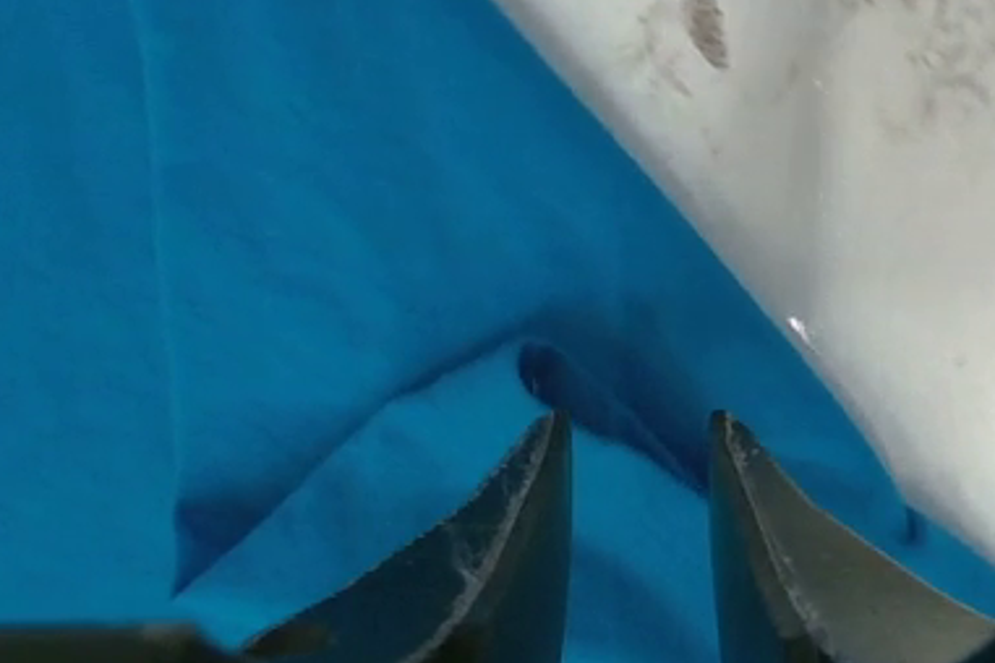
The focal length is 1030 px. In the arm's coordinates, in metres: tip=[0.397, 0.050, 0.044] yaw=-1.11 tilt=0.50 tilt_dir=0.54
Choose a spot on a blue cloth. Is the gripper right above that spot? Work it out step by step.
Blue cloth: at (223, 228)
Spot straight below the gripper: (646, 360)
Gap right in the picture ≈ -0.071 m
Gap up in the picture ≈ 0.024 m
Picture right, in the arm's axes = (cos(yaw), sin(yaw)) = (cos(-1.11), sin(-1.11)) = (0.445, -0.896)
Picture up, in the arm's axes = (-sin(yaw), cos(yaw)) = (0.896, 0.445)
Move = gap right × picture right + gap up × picture up = -0.071 × (0.445, -0.896) + 0.024 × (0.896, 0.445) = (-0.010, 0.074) m
Target = tip + move = (0.397, 0.050) + (-0.010, 0.074) = (0.387, 0.124) m
Length of the move = √((-0.010)² + 0.074²) = 0.075 m
Lined up (within 0.02 m)? 0.075 ≥ 0.02, so no
